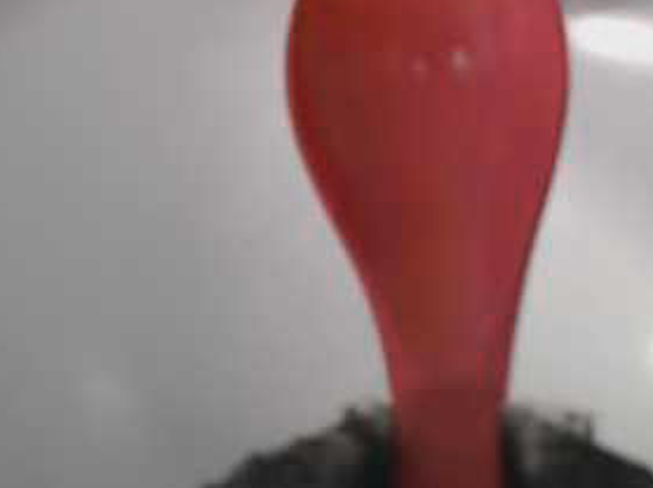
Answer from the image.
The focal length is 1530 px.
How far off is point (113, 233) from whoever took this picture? I'd estimate 23 cm.
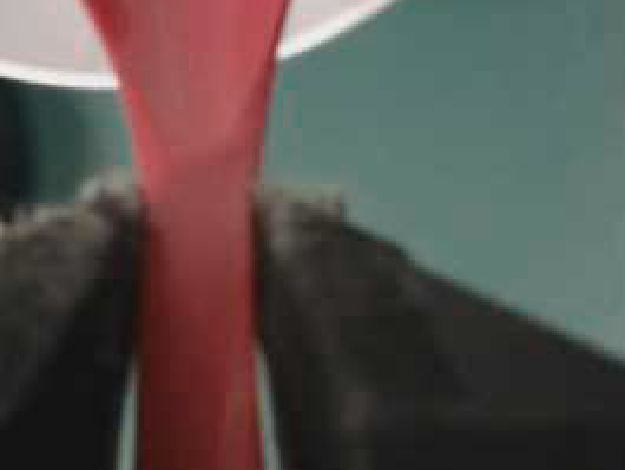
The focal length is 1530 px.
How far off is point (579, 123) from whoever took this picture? I'd estimate 31 cm.
